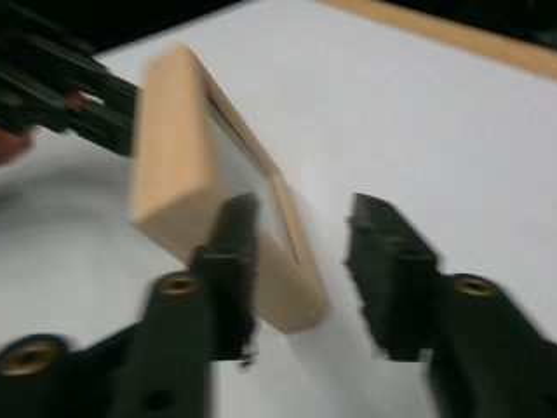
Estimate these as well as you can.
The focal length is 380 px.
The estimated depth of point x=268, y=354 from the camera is 0.209 metres.
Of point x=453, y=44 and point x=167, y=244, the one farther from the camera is point x=453, y=44.
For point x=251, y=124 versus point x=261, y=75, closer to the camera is point x=251, y=124.
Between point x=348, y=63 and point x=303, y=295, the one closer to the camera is point x=303, y=295.
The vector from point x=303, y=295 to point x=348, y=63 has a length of 0.317 metres.
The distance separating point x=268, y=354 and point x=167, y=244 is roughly 0.114 metres.
